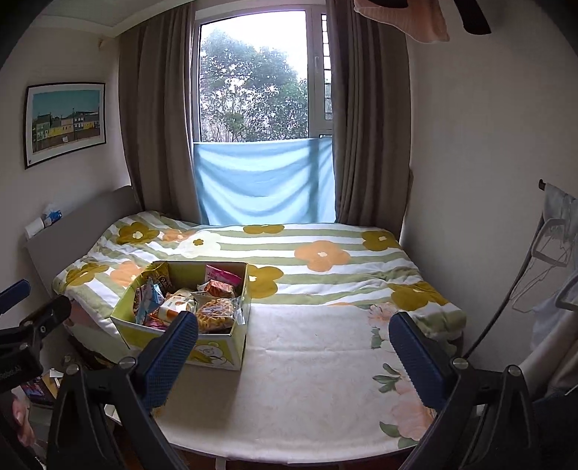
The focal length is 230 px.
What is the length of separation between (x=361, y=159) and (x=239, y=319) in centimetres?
136.4

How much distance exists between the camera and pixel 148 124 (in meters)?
1.33

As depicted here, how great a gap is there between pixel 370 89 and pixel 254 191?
3.765 feet

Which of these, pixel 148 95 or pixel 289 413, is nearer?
pixel 289 413

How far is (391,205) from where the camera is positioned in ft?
5.09

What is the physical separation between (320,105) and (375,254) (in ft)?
3.77

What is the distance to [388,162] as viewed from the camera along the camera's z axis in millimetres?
1440

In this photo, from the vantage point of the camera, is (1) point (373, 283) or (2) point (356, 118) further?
(2) point (356, 118)

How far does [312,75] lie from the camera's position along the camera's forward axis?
4.595 feet

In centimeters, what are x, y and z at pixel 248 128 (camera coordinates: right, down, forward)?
(-31.0, -81.7, 158.8)

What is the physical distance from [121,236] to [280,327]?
1274mm

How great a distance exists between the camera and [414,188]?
4.611 feet

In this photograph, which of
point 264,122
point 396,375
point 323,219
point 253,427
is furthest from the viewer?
point 323,219

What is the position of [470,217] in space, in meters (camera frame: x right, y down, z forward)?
(0.850, -0.095, 0.818)

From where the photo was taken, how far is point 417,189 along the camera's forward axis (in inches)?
53.77

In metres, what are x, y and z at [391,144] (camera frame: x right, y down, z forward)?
(0.726, -0.652, 1.409)

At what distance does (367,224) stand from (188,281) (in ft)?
4.45

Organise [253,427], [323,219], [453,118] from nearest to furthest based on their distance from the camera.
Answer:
[253,427], [453,118], [323,219]

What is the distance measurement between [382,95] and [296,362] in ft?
5.39

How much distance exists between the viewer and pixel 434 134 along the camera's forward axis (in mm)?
1073

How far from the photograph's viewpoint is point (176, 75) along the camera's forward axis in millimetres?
1177

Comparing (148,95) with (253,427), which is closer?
(253,427)

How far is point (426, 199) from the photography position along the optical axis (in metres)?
1.24
